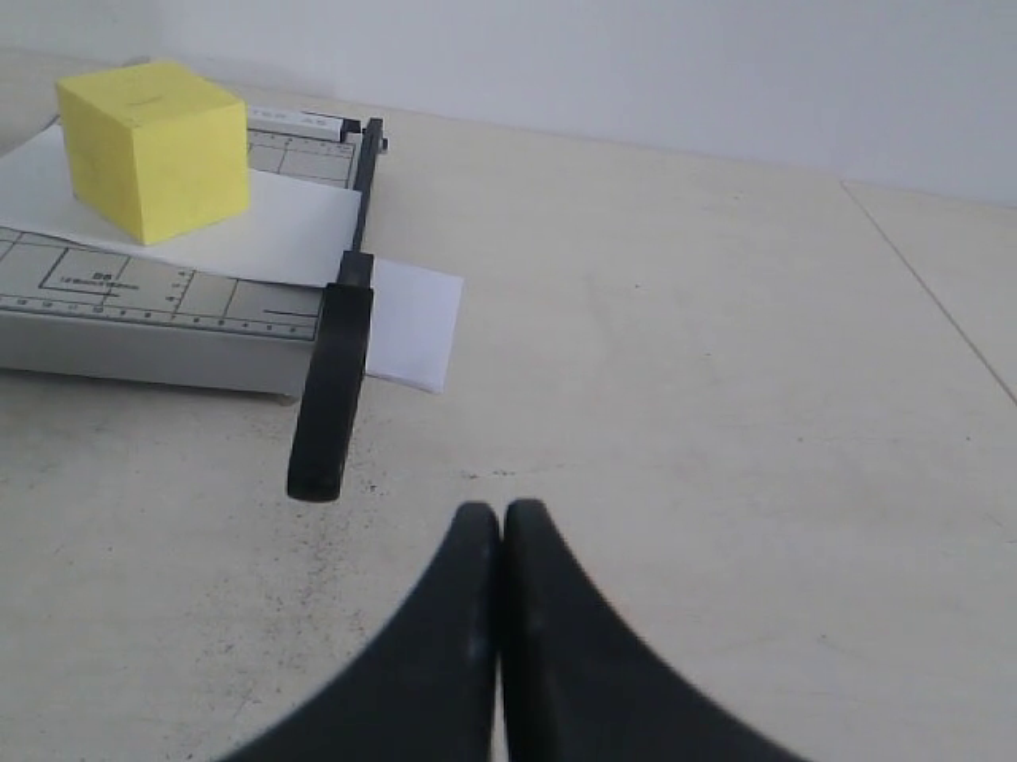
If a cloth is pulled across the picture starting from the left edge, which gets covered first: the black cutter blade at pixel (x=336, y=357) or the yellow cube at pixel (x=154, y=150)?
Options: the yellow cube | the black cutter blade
the yellow cube
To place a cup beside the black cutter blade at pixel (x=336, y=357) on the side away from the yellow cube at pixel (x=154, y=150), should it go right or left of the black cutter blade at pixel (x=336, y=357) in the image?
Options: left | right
right
